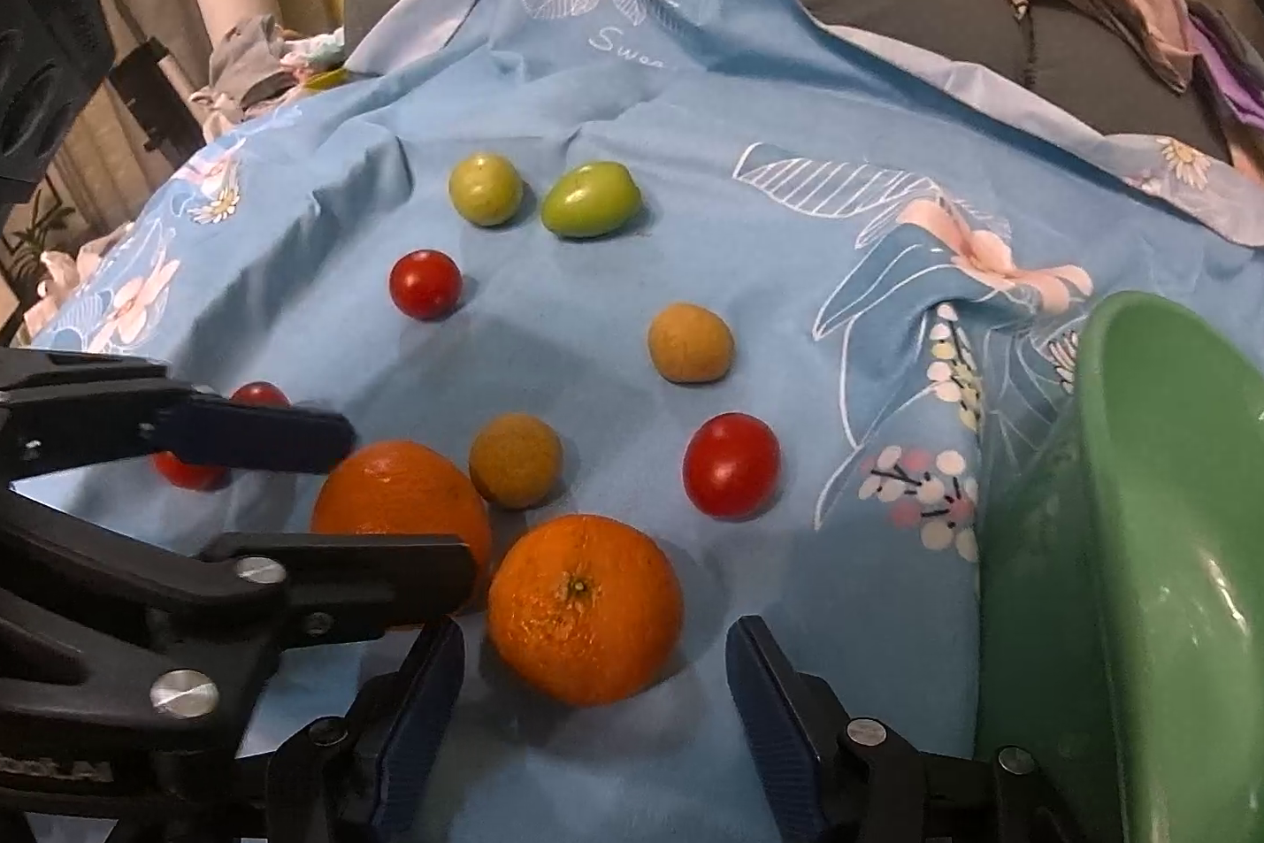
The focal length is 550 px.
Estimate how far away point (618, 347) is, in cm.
18.7
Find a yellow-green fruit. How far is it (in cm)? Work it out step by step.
Position in the image: (516, 455)
Edge pixels: (515, 413), (515, 509)
Span in the image = 509 − 413 = 96 px
Physical span ≈ 2.6 cm
Distance = focal length × physical span / span in the image = 550 × 2.6 / 96 = 14.9 cm
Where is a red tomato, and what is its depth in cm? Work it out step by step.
Position in the image: (731, 455)
Edge pixels: (731, 413), (731, 517)
Span in the image = 517 − 413 = 104 px
Physical span ≈ 2.8 cm
Distance = focal length × physical span / span in the image = 550 × 2.8 / 104 = 14.8 cm
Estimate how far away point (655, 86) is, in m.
0.332
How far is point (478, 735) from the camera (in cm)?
10.8
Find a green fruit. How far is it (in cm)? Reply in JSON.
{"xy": [594, 199], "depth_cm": 20.8}
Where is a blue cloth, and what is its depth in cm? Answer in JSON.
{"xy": [904, 263], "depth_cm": 16.4}
